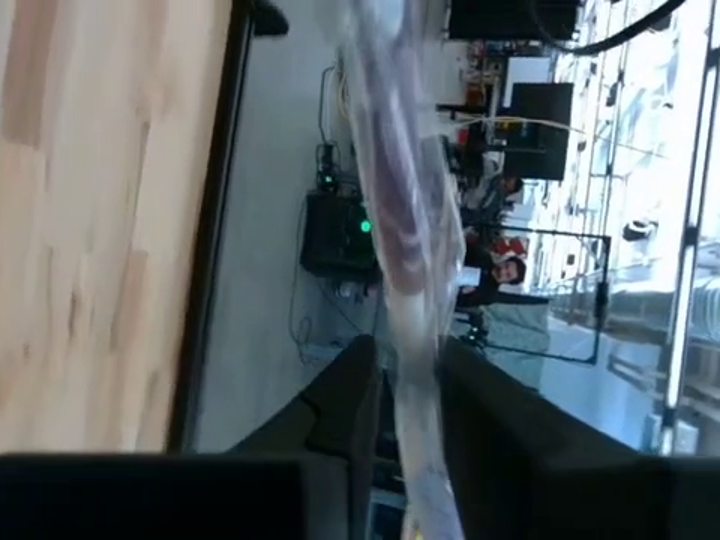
Q1. The surface at (591,317) — depth? Tell me briefly.
A1. About 3.68 m.

Q2. Camera-to-surface at (321,107) range? Tell me briefly.
A2. Around 2.97 m.

Q3. The surface at (260,392) and the surface at (195,225): which is further from the camera? Tell me briefly.
A3. The surface at (260,392) is further away.

Q4. Between the surface at (716,234) and the surface at (470,51), which is at greater depth? Tell me briefly.
A4. That's the surface at (470,51).

Q5. How far is the surface at (591,317) from the surface at (470,51)? Tell me briefly.
A5. Estimated: 2.46 m.

Q6. what is distance of the surface at (671,68) to the camera
Tell me briefly.
A6. Estimated at 3.98 m.

Q7. Not the pixel distance, the real one: how far is the surface at (671,68) from the surface at (195,225)? Tell me briefly.
A7. My estimate is 4.70 m.

